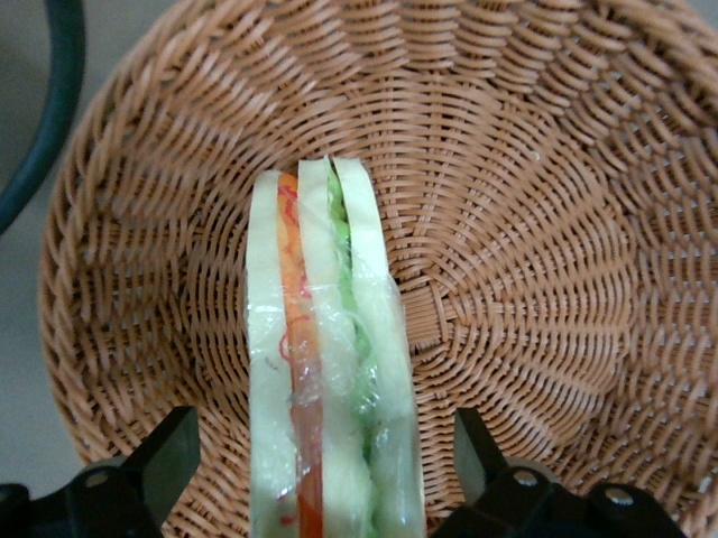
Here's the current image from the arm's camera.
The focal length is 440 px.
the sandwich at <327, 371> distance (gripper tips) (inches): 1.6
